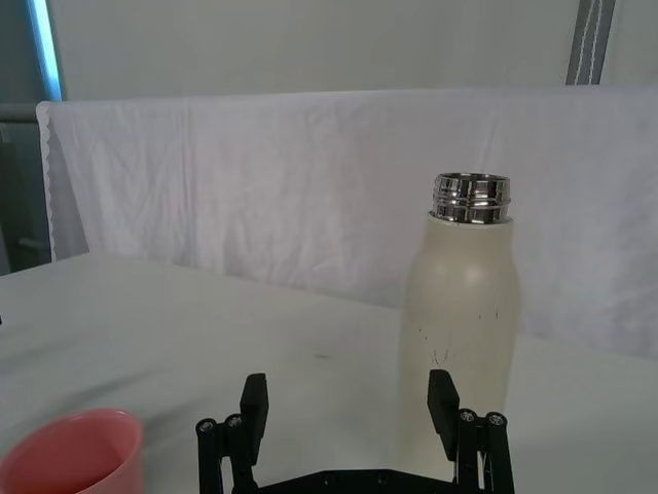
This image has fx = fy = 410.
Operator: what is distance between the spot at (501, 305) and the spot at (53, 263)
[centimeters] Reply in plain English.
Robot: The direct distance between the spot at (501, 305) and the spot at (53, 263) works out to 89.2cm.
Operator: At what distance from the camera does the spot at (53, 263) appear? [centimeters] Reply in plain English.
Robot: The camera is separated from the spot at (53, 263) by 81.5cm.
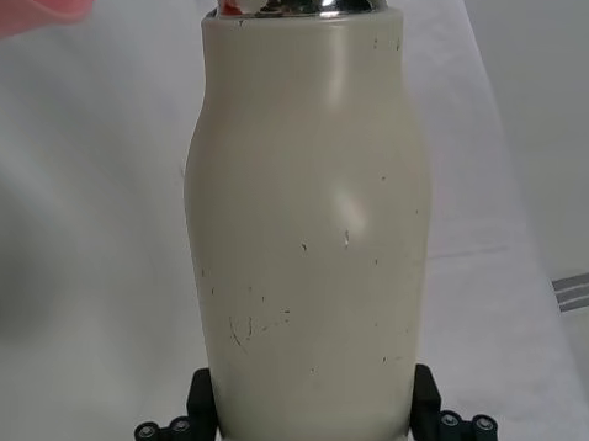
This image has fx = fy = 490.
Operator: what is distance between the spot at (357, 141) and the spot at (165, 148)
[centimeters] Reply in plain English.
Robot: The direct distance between the spot at (357, 141) and the spot at (165, 148) works out to 30.1cm.
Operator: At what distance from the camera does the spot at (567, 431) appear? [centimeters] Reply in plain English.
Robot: The camera is separated from the spot at (567, 431) by 52.5cm.
